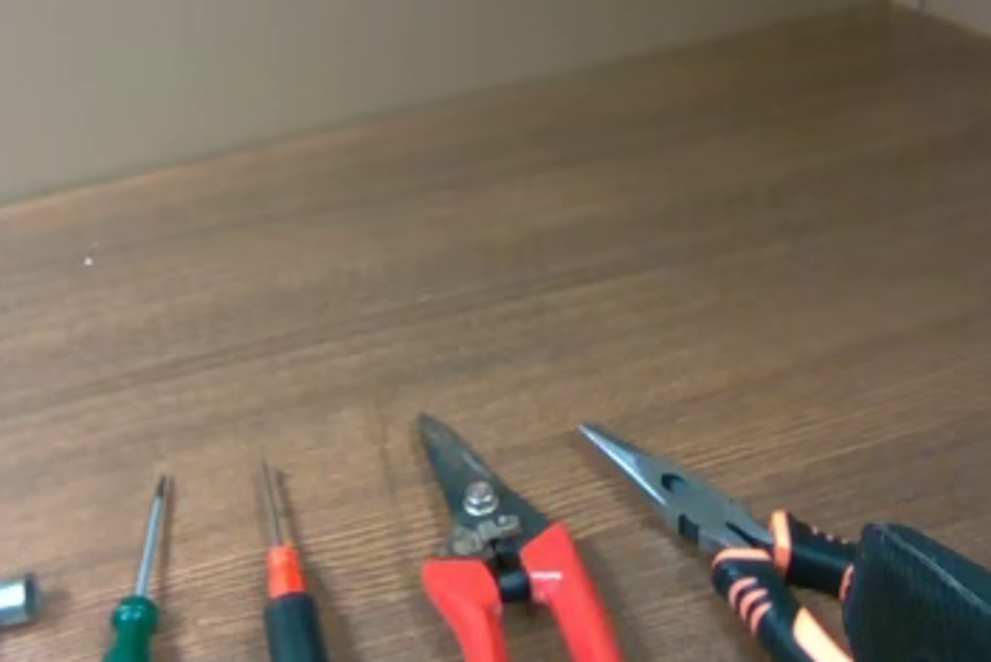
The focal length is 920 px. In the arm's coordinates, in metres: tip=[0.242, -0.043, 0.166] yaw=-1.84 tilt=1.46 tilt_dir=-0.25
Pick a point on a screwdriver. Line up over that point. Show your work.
Screwdriver: at (136, 626)
Going straight down, the gripper lands: below the image
Offset right in the image ~ -0.111 m
Offset up in the image ~ 0.121 m
Image right, in the arm's axes = (cos(yaw), sin(yaw)) = (cos(-1.84), sin(-1.84)) = (-0.266, -0.964)
Image up, in the arm's axes = (-sin(yaw), cos(yaw)) = (0.964, -0.266)
Move = offset right * image right + offset up * image up = -0.111 * (-0.266, -0.964) + 0.121 * (0.964, -0.266) = (0.146, 0.075) m
Goal = tip + move = (0.242, -0.043) + (0.146, 0.075) = (0.388, 0.032) m
Length of the move = sqrt(0.146**2 + 0.075**2) = 0.164 m
Lined up to begin with (within 0.02 m)? 0.164 >= 0.02, so no
